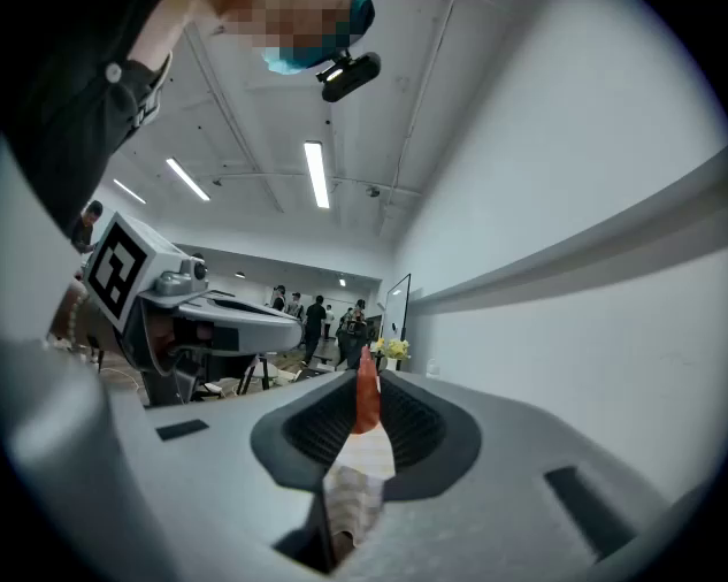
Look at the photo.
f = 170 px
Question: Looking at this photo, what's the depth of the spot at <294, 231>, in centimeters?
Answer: 374.0 cm.

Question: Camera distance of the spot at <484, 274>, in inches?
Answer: 33.5 in.

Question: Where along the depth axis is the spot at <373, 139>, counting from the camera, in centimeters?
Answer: 177.1 cm.

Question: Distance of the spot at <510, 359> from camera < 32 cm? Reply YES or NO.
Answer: NO.

